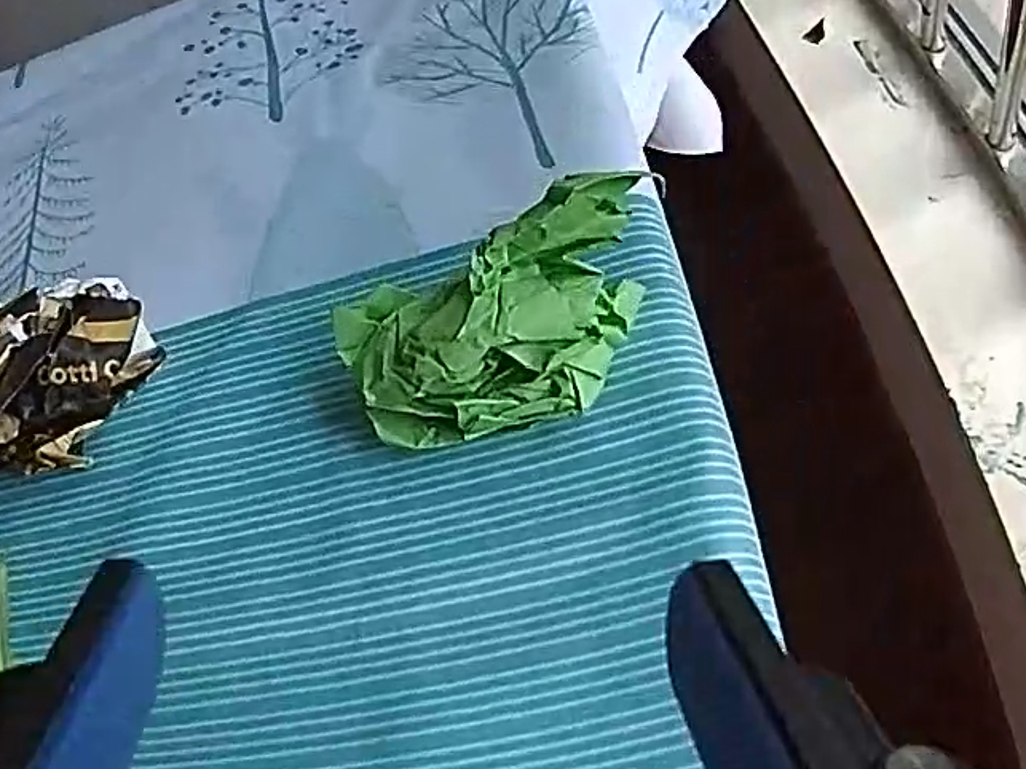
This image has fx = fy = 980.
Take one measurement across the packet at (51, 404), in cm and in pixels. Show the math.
Actual size ≈ 5.6 cm
Opposite edges: (35, 289), (61, 469)
Size in pixels = √((61 - 35)² + (469 - 289)²) = 182 px
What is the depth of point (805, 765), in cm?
7.6
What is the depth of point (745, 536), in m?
0.230
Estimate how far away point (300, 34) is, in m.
0.402
